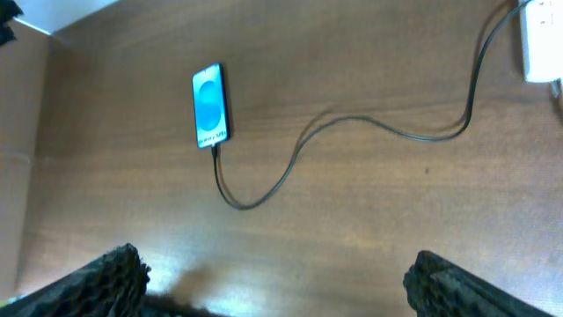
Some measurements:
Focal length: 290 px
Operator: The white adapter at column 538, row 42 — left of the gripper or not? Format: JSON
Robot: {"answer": false}
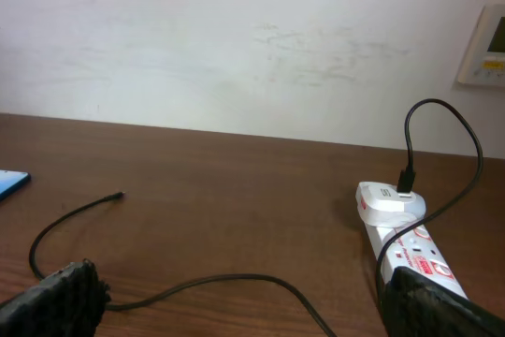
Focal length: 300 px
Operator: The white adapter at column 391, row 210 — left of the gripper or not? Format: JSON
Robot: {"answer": false}
